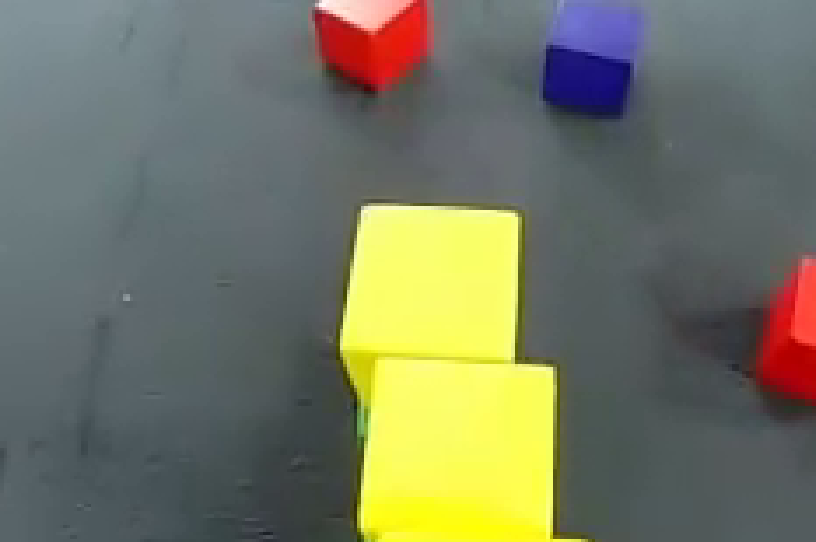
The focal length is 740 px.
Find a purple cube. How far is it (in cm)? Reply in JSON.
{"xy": [593, 33], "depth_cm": 24.4}
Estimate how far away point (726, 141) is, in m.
0.263
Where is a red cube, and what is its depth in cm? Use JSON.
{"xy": [376, 22], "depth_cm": 24.4}
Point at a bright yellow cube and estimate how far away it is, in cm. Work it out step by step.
Location: (460, 442)
Edges: (365, 445), (554, 454)
Size in the image = sqrt((554 - 365)**2 + (454 - 445)**2) = 189 px
Real size ~ 3.1 cm
Distance from the camera = focal length * real size / size in the image = 740 * 3.1 / 189 = 12.1 cm
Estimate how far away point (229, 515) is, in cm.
20.1
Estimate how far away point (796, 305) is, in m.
0.201
